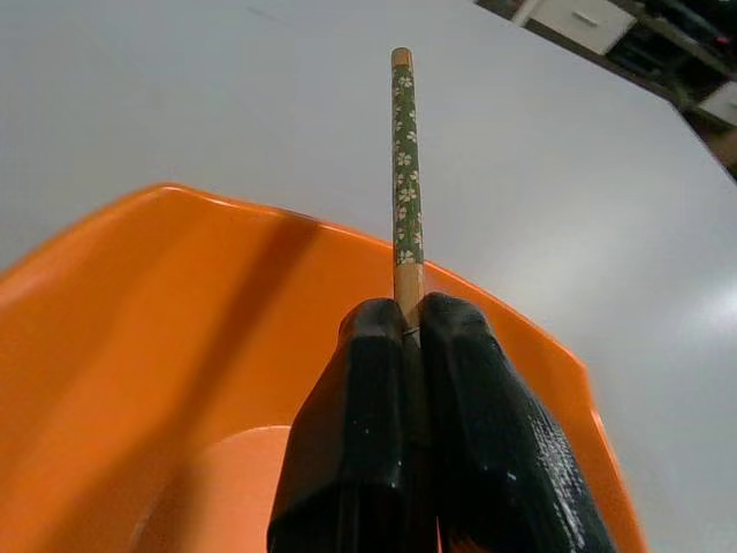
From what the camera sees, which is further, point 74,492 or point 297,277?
point 297,277

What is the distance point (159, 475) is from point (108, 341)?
4.2cm

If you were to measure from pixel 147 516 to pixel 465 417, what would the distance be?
102 millimetres

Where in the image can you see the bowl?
(173, 323)

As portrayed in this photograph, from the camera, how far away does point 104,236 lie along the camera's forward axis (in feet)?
0.352

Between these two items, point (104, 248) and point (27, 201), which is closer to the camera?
point (104, 248)

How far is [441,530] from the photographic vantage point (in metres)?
0.063

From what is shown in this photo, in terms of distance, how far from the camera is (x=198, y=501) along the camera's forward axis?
0.418 feet

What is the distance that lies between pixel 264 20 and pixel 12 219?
0.209 meters

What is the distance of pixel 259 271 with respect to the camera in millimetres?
134

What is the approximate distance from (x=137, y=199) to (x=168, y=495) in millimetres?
79

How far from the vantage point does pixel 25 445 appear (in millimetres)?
94

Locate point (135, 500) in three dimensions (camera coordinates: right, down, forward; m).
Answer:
(-0.060, 0.058, 0.119)

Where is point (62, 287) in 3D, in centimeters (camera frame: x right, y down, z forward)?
(-6.6, 0.3, 9.9)

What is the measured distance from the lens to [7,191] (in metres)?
0.153

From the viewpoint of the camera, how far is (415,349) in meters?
0.087

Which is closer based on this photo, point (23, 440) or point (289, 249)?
point (23, 440)

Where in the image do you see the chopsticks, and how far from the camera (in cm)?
(403, 160), 12.1 cm

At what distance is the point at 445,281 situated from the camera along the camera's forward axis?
15.1cm
